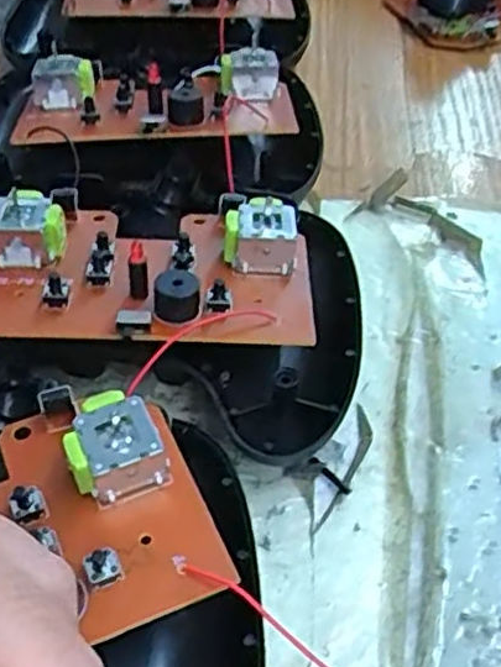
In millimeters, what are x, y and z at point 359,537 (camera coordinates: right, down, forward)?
(26, 49, 181)

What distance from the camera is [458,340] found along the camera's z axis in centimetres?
22.6

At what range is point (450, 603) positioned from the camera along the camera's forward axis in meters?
0.17

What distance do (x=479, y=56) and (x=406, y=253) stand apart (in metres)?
0.14

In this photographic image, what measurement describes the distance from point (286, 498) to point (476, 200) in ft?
0.45

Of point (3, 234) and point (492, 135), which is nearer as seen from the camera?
point (3, 234)

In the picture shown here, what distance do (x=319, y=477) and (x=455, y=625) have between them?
47 mm

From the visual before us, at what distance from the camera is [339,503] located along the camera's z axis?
18.6cm

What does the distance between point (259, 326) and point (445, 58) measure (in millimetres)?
202

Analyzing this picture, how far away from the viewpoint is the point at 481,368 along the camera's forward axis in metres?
0.22

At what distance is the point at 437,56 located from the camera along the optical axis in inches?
13.68

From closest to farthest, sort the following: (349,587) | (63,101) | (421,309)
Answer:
(349,587)
(421,309)
(63,101)

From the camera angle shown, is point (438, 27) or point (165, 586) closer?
point (165, 586)

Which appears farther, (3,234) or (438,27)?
(438,27)

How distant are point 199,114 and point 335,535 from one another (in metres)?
0.15

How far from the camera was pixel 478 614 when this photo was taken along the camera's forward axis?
167mm

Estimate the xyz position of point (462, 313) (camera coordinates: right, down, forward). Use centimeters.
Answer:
(6.3, -0.6, 23.2)

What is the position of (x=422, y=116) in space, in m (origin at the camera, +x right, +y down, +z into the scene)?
(0.067, -0.084, 0.312)

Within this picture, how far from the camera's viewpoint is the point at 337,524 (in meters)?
0.18

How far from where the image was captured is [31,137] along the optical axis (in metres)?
0.25

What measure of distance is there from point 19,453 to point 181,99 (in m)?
0.14

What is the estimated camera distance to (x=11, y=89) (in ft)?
0.97

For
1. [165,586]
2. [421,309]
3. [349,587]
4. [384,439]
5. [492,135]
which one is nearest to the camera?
[165,586]
